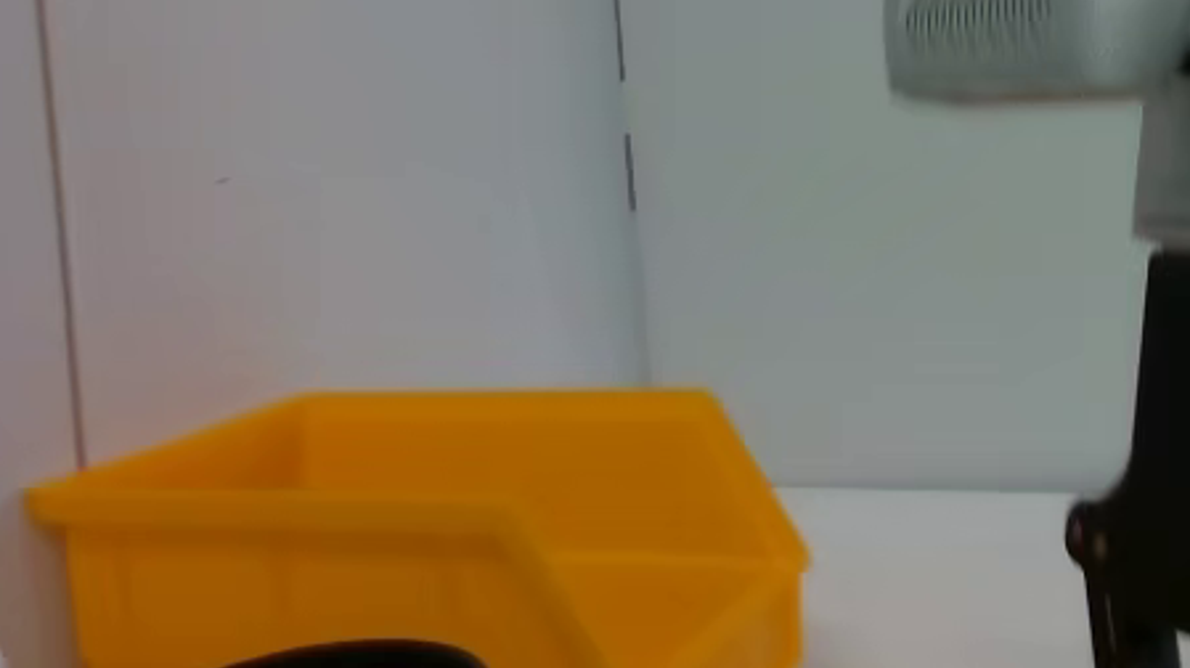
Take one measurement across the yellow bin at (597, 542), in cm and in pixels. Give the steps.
Real span: about 23.9 cm
Edges: (67, 567), (804, 567)
Apparent span = 804 - 67 = 737 px
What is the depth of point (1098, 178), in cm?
83.6
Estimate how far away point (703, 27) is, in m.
0.897
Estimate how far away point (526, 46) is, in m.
0.823
